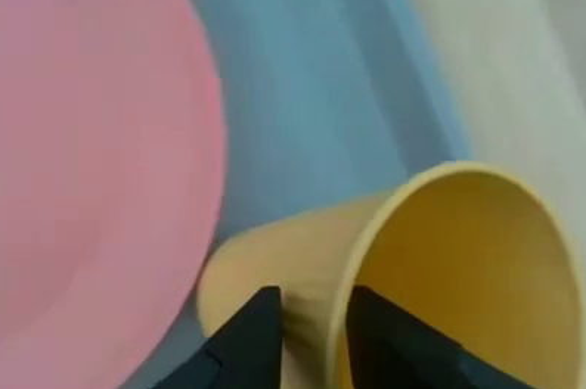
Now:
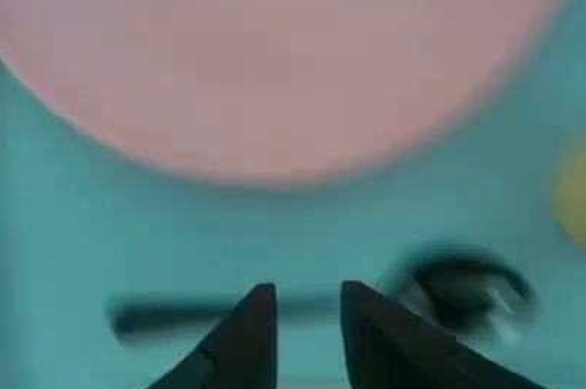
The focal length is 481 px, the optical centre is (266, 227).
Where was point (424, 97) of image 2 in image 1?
[80, 222]
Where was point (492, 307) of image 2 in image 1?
out of view
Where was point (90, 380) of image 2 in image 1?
out of view
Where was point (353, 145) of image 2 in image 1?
[24, 292]
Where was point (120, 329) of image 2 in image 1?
out of view
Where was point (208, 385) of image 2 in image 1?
on the gripper
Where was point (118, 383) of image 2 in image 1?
out of view
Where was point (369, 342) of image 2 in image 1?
on the gripper
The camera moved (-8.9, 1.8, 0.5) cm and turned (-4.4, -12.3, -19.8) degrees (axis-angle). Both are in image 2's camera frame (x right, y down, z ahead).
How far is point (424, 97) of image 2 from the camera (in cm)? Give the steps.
In image 1: (80, 222)
Lens distortion: small
Without the rotation = (80, 222) rotated by (4.4, 12.3, 19.8) degrees = (206, 144)
Shift in x = 206 - 424 = -218 px
Pixels from centre = 206 - 266 = -60 px
Depth = (focal length * move right - pixels from centre * move ahead) / shift = (481 * (-8.9) - (-60) * 0.5) / (-218) = (-4280.9 - (-30)) / (-218) = -4250.9 / (-218) = 19.5 cm
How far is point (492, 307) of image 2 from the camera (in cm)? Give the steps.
In image 1: out of view, so can't triangulate
Depth: about 20.0 cm
